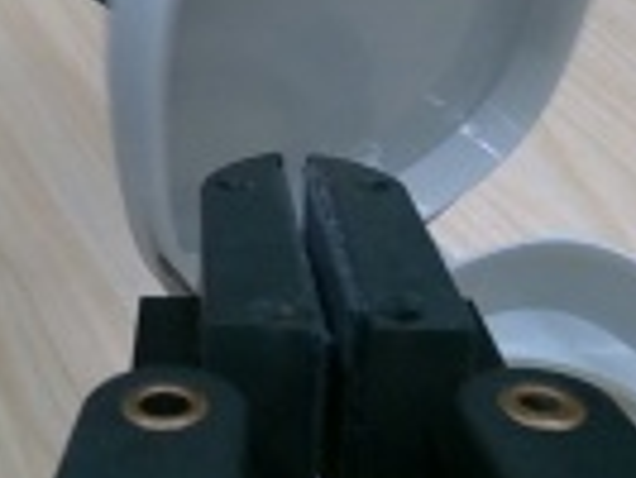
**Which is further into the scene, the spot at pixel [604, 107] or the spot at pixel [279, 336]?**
Between the spot at pixel [279, 336] and the spot at pixel [604, 107], the one that lies farther from the camera is the spot at pixel [604, 107].

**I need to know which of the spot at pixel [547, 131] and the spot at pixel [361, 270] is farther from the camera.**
Looking at the spot at pixel [547, 131] and the spot at pixel [361, 270], the one further back is the spot at pixel [547, 131].

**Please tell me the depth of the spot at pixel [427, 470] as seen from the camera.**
Along the camera's viewing axis, the spot at pixel [427, 470] is 8.1 centimetres out.

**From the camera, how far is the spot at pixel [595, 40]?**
The depth of the spot at pixel [595, 40] is 37.2 centimetres.

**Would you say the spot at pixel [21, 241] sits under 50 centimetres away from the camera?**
yes

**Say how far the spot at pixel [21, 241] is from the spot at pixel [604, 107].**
The spot at pixel [21, 241] and the spot at pixel [604, 107] sit about 19.1 centimetres from each other.

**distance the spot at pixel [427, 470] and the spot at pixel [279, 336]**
The direct distance between the spot at pixel [427, 470] and the spot at pixel [279, 336] works out to 1.5 centimetres.

